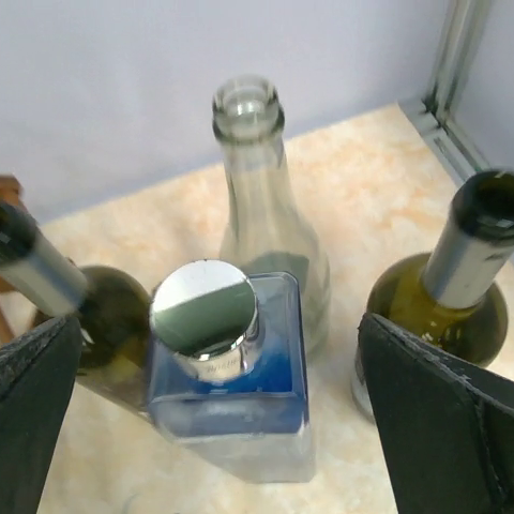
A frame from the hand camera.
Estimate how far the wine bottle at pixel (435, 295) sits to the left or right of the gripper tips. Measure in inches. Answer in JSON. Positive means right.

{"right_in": 3.9}

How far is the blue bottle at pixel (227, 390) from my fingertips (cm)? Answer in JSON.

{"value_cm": 3.6}

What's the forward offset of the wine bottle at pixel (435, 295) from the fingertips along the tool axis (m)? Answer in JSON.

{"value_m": 0.048}

